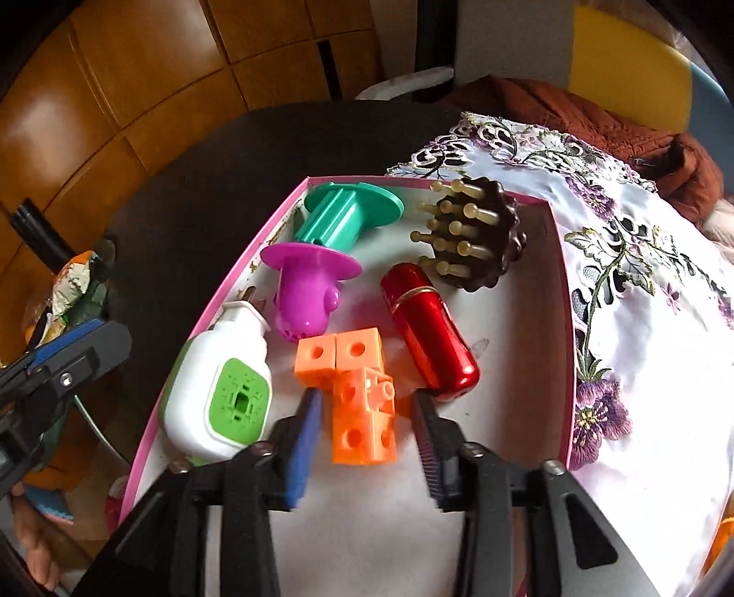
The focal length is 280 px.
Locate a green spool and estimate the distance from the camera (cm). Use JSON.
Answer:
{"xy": [348, 211], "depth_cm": 16.8}

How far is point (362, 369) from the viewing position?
0.112 metres

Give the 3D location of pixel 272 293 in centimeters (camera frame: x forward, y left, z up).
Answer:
(18.0, 6.2, 1.9)

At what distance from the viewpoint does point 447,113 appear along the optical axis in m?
0.313

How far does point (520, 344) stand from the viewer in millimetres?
133

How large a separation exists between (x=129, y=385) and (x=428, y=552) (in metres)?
0.247

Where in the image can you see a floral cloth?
[642,299]

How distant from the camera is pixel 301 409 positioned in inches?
4.03

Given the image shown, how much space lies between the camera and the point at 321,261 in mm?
139

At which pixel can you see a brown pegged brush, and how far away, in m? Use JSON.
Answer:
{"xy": [477, 234], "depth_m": 0.122}

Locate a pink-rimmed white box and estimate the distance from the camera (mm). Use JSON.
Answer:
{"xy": [562, 321], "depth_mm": 112}

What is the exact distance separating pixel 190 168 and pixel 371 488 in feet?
1.925

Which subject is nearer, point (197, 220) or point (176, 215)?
point (197, 220)

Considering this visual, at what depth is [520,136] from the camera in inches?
9.42

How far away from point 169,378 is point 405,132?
0.347 m

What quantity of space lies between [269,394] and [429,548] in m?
0.106

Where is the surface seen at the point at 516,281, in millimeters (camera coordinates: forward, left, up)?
(152, -92, 24)

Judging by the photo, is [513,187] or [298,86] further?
[298,86]

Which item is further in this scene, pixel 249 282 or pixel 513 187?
pixel 513 187

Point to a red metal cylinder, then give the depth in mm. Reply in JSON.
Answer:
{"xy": [431, 331], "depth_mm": 123}

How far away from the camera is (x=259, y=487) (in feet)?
0.201

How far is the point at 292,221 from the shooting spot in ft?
0.662
